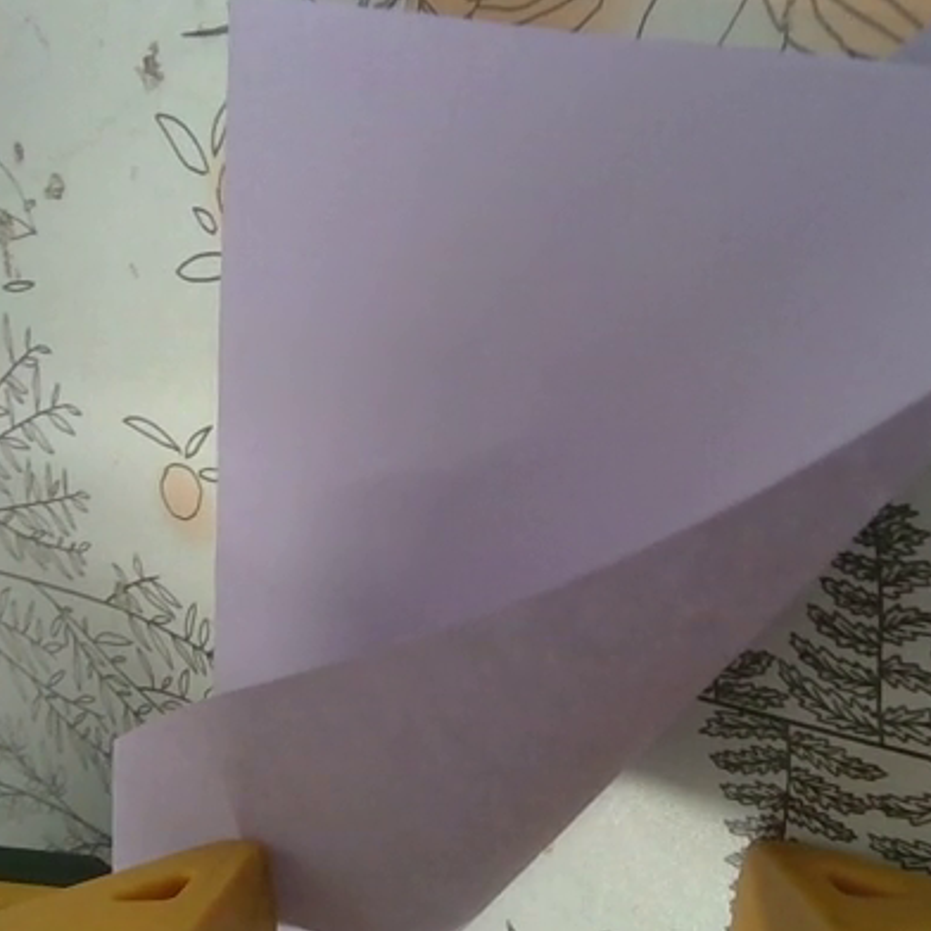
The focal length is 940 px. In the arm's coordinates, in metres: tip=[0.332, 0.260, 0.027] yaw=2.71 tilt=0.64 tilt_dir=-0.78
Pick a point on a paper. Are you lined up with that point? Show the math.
Paper: pixel (552, 438)
Where the gripper would land if lowered straight down: (511, 883)
Gap right in the picture ~ -0.001 m
Gap up in the picture ~ 0.043 m
Picture right, in the arm's axes = (cos(yaw), sin(yaw)) = (cos(2.71), sin(2.71)) = (-0.908, 0.418)
Picture up, in the arm's axes = (-sin(yaw), cos(yaw)) = (-0.418, -0.908)
Move = gap right * picture right + gap up * picture up = -0.001 * (-0.908, 0.418) + 0.043 * (-0.418, -0.908) = (-0.017, -0.039) m
Target = tip + move = (0.332, 0.260) + (-0.017, -0.039) = (0.315, 0.221) m
Distance to move = sqrt((-0.017)**2 + (-0.039)**2) = 0.043 m
Lined up (within 0.02 m)? 0.043 >= 0.02, so no
